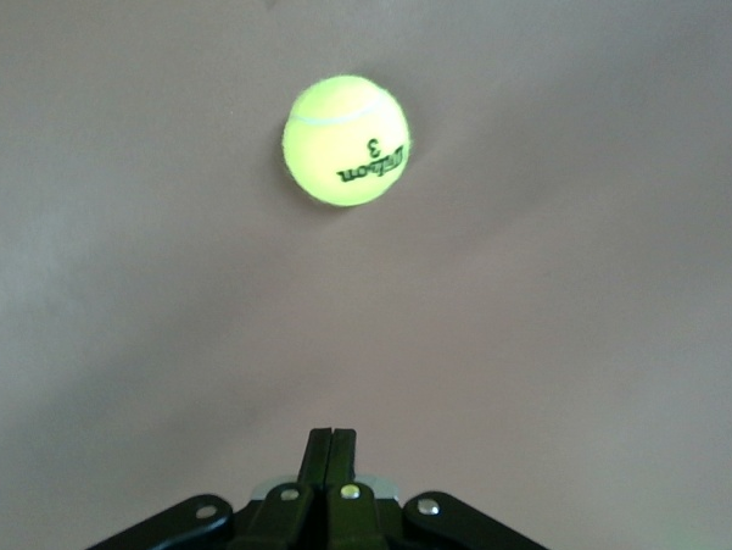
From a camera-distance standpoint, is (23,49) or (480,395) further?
(480,395)

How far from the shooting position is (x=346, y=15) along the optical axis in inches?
10.66

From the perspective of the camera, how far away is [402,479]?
370 millimetres

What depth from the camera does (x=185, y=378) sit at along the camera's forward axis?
0.315 meters

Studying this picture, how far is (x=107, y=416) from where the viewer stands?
1.029 feet

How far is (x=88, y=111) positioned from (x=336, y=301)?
183 mm

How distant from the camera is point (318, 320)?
0.320 m

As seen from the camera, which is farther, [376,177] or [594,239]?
[594,239]

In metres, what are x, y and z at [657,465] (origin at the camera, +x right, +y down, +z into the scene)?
(0.258, 0.168, 0.415)

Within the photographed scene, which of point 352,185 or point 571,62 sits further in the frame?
point 571,62

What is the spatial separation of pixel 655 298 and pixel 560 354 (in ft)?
0.281

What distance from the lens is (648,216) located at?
342 mm

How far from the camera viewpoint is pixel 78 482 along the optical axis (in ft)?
1.060

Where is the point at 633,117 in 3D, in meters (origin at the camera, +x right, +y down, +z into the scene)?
(0.181, -0.106, 0.318)

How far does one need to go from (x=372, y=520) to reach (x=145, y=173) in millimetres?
244

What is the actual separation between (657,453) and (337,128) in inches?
15.55

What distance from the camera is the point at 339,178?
0.242 m

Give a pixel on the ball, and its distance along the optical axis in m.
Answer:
(345, 142), 0.232 m
